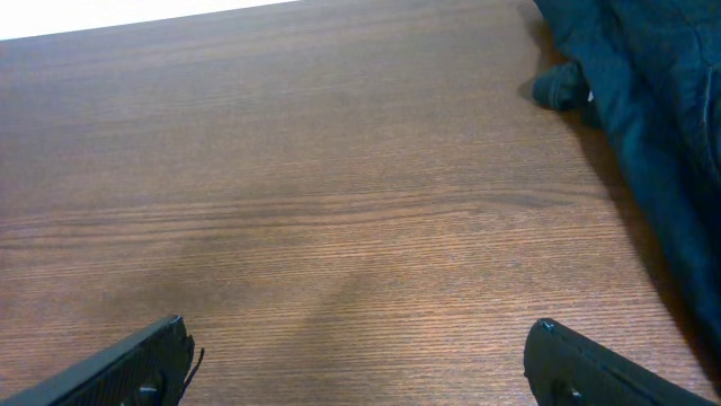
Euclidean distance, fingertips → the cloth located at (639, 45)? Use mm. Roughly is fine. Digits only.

318

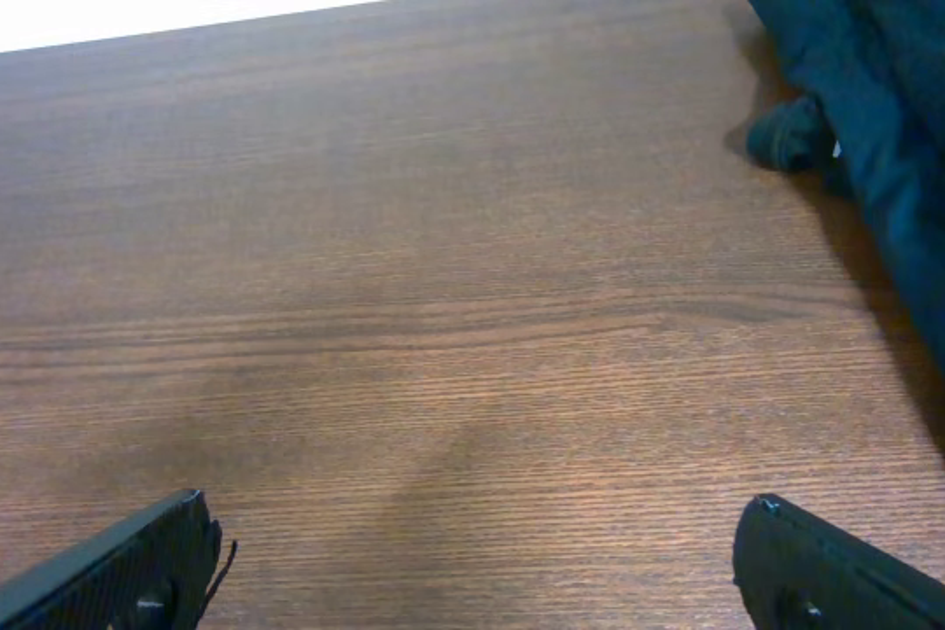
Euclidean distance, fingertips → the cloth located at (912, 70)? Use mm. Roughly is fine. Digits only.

318

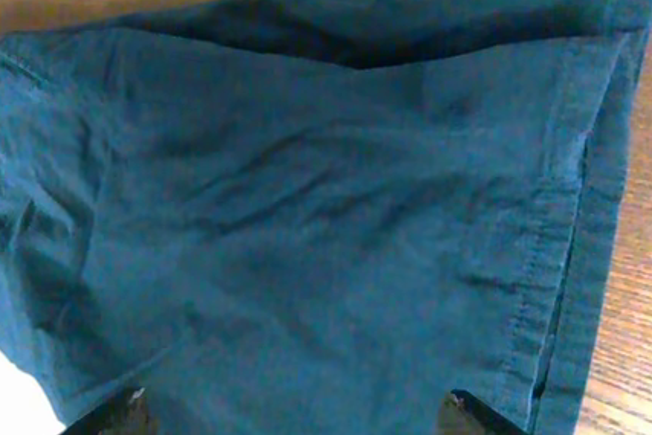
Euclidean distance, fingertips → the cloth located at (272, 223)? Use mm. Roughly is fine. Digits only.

161

